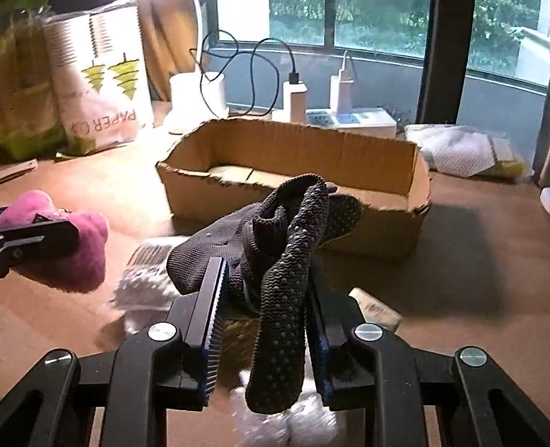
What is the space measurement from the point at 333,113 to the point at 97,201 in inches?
14.52

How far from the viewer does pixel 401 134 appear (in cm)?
51.9

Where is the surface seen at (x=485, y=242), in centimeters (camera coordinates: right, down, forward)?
(22.6, 2.8, 32.8)

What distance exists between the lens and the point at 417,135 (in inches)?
18.65

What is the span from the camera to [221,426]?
20.6cm

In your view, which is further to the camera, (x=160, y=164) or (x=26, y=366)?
(x=160, y=164)

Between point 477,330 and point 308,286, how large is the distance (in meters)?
0.231

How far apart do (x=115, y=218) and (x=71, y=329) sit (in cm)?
15.1

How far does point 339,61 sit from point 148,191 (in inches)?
17.39

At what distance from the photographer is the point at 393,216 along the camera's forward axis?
0.277 m

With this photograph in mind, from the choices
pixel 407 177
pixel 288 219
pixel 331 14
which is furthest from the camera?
pixel 331 14

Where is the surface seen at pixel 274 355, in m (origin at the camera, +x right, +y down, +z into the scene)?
(0.000, 0.037, 0.092)

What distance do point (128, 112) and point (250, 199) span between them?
0.934ft

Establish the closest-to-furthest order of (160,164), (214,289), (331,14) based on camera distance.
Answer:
(214,289) → (160,164) → (331,14)

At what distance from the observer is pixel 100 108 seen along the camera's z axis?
1.428ft

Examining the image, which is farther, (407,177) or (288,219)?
(407,177)

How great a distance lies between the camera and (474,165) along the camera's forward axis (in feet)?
1.347

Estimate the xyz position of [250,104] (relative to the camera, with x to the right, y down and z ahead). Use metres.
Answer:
(-0.045, -0.218, 0.613)

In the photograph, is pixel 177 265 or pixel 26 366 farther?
pixel 26 366

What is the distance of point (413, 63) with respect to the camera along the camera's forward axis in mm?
576

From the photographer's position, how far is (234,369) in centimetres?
23.4

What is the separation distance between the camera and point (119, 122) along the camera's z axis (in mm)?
467

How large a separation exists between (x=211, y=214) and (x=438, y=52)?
1.512 feet
